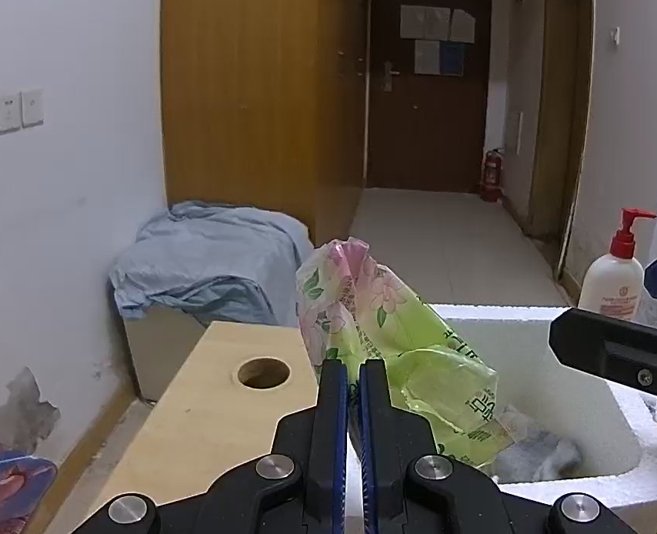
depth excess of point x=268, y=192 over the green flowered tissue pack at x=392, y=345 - 1.59 m.
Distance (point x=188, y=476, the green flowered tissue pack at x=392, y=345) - 0.32 m.
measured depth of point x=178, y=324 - 1.35 m.
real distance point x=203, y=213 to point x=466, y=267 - 1.59 m.
